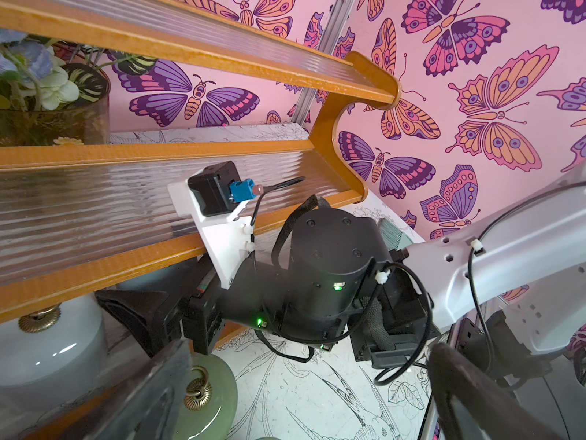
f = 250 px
How far must you still advance to be level with the white canister seen at x=39, y=351 in mm? Format: JSON
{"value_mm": 53}

Is it a move to the right to line the TCP up with the white canister seen at x=39, y=351? Format: JSON
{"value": false}

